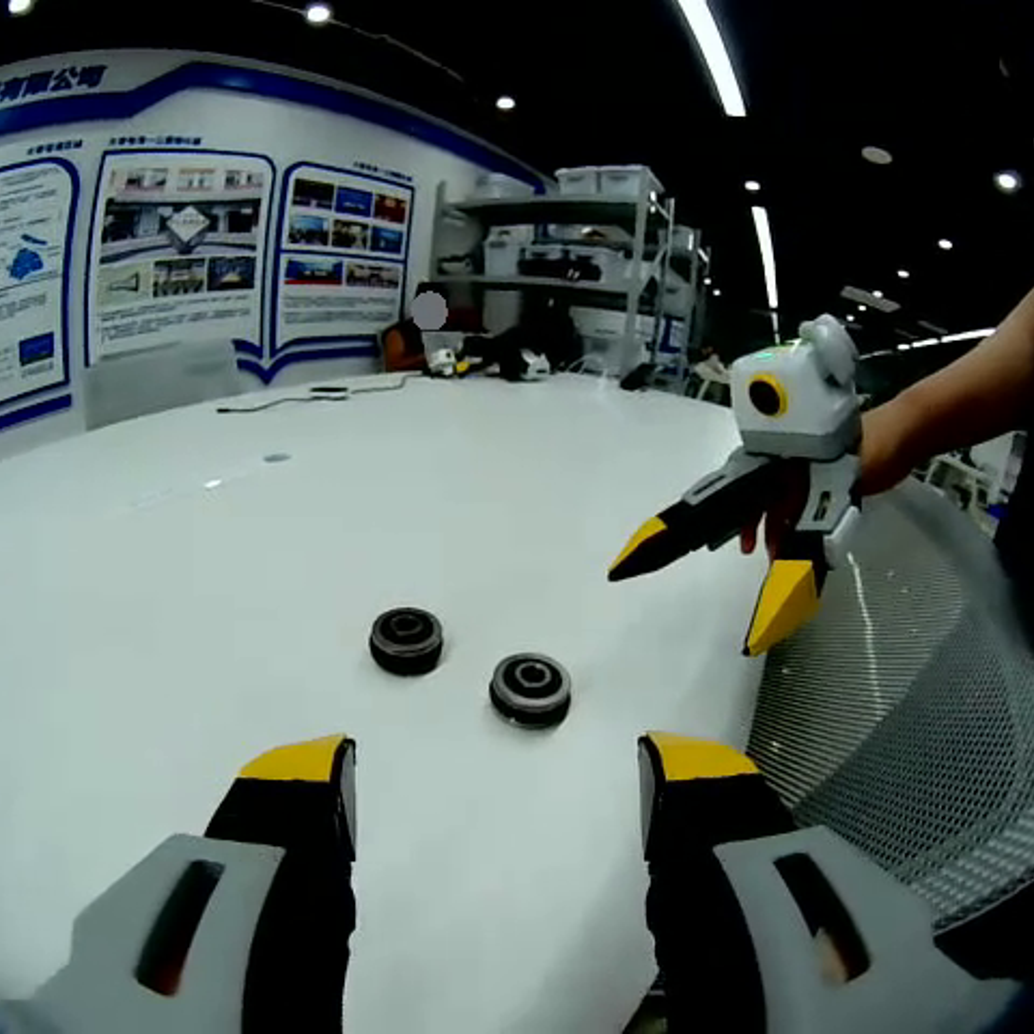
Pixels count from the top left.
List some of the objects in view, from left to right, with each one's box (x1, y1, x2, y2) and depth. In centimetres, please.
- black round wheel: [368, 607, 444, 676], 24.8 cm
- metal storage shelf: [435, 274, 638, 310], 253.3 cm
- metal storage shelf: [448, 194, 670, 230], 213.6 cm
- white plastic bin: [472, 172, 534, 200], 238.6 cm
- white plastic bin: [483, 226, 534, 276], 252.1 cm
- black round wheel: [489, 653, 571, 728], 22.1 cm
- white plastic bin: [556, 166, 599, 196], 213.3 cm
- white plastic bin: [569, 246, 633, 287], 226.4 cm
- white plastic bin: [571, 306, 655, 343], 252.6 cm
- white plastic bin: [582, 336, 648, 377], 249.0 cm
- white plastic bin: [597, 166, 663, 198], 193.7 cm
- white plastic bin: [663, 274, 696, 319], 305.3 cm

